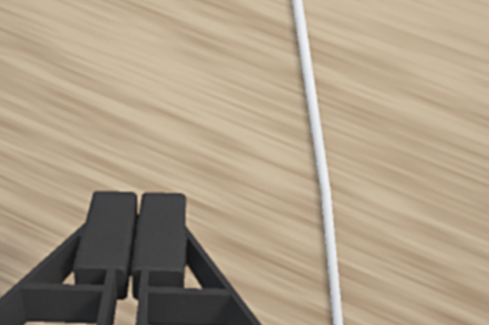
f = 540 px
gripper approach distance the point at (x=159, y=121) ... 97 mm.
